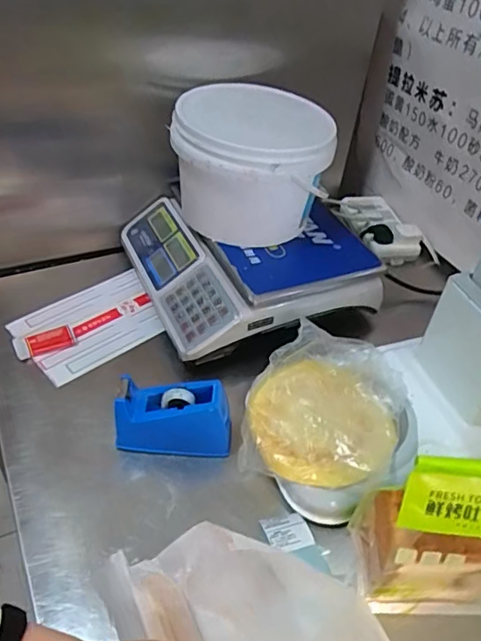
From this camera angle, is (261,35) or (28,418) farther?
(261,35)

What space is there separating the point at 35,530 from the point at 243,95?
652mm

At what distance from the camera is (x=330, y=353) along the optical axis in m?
0.686

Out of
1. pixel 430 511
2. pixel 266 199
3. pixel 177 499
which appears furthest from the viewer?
pixel 266 199

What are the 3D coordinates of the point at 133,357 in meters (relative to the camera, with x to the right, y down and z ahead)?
(-0.158, 0.055, 0.785)

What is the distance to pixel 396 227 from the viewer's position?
102.2cm

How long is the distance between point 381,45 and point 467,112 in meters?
0.204

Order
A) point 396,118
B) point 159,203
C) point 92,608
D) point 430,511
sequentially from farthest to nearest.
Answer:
point 396,118 → point 159,203 → point 92,608 → point 430,511

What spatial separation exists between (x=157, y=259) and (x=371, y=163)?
20.71 inches

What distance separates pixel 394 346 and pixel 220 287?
26.5 cm

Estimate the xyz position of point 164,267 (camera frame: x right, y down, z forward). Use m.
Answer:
(-0.123, -0.086, 0.856)

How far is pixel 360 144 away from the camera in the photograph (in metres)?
1.101

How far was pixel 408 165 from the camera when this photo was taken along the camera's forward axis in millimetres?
1021

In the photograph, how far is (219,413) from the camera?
2.027 feet

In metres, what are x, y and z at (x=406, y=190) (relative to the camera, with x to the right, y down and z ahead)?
(0.327, -0.256, 1.057)

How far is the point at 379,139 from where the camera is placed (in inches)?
42.31

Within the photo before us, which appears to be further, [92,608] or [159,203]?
[159,203]

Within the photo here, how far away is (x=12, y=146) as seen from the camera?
1.163 metres

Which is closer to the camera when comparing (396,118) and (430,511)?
(430,511)

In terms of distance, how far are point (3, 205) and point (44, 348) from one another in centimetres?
39.2

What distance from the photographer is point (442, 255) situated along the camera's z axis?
1.000 meters

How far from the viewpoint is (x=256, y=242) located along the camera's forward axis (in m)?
0.789

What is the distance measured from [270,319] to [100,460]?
293 mm
